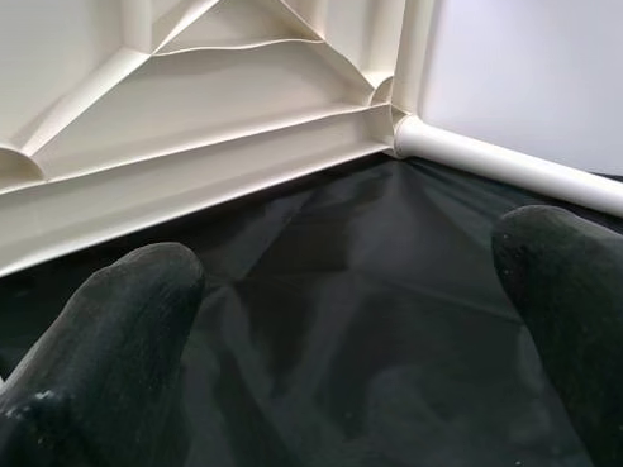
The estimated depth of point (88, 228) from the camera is 13 in.
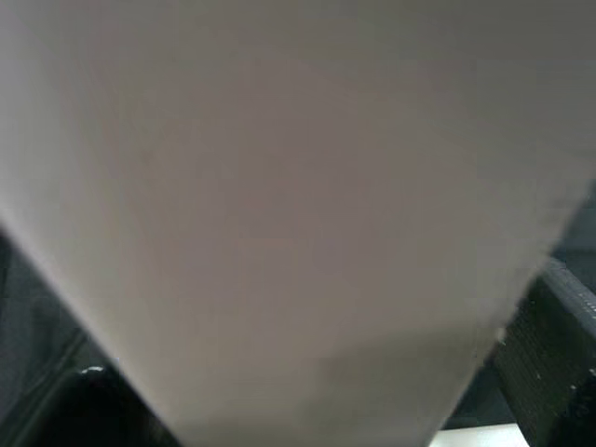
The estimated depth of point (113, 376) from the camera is 2 in.
